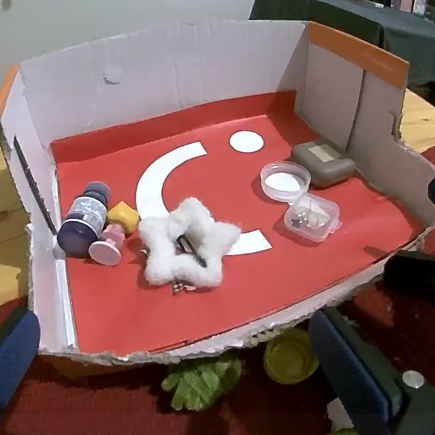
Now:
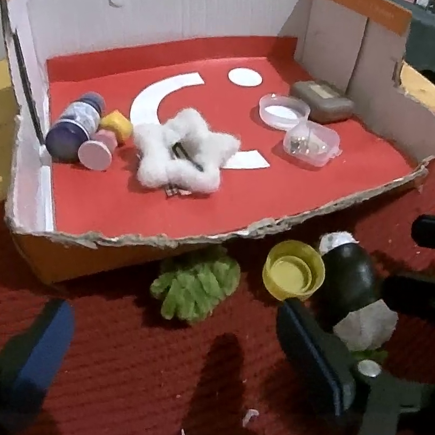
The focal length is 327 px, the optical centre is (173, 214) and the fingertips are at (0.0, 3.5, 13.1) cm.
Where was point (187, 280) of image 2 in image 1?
[192, 379]
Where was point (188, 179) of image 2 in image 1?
[191, 276]
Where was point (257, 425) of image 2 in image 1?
out of view
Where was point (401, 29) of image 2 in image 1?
[398, 81]
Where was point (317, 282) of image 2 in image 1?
[313, 366]
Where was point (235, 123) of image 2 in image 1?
[237, 199]
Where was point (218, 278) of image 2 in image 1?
[219, 376]
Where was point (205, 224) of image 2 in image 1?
[210, 322]
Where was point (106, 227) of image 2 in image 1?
[118, 339]
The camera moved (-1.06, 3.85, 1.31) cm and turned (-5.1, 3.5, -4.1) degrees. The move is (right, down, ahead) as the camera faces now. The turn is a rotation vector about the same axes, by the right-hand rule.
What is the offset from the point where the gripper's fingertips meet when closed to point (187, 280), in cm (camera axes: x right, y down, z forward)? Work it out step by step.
In image 1: (192, 379)
Lens distortion: too large to triangulate
Depth by eye ≈ 13.2 cm
Right of the camera = (x - centre x) * depth / focal length = (187 - 173) * 13.2 / 327 = 0.6 cm
Down from the camera = (y - centre y) * depth / focal length = (280 - 214) * 13.2 / 327 = 2.7 cm
Offset = (right, down, depth) - fingertips = (0.6, 2.7, 13.2) - (0.0, 3.5, 13.1) = (0.6, -0.8, 0.1) cm
Between the fingers? yes
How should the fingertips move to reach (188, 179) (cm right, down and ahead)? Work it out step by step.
In image 1: (191, 276)
Lens distortion: small
Corrected for the turn = (191, 276) rotated by (5.1, -3.5, 4.1) degrees = (168, 247)
Disparity in y = 247 - 179 = 68 px
Pixels from centre = 247 - 214 = 33 px
Depth = (focal length * move down - pixels from centre * move ahead) / disparity = (327 * 3.85 - 33 * 1.31) / 68 = (1258.95 - 43.23) / 68 = 1215.72 / 68 = 17.9 cm
Right of the camera = (x - centre x) * depth / focal length = (188 - 173) * 17.9 / 327 = 0.8 cm
Down from the camera = (y - centre y) * depth / focal length = (179 - 214) * 17.9 / 327 = -1.9 cm
Offset = (right, down, depth) - fingertips = (0.8, -1.9, 17.9) - (0.0, 3.5, 13.1) = (0.8, -5.4, 4.8) cm
Between the fingers? no
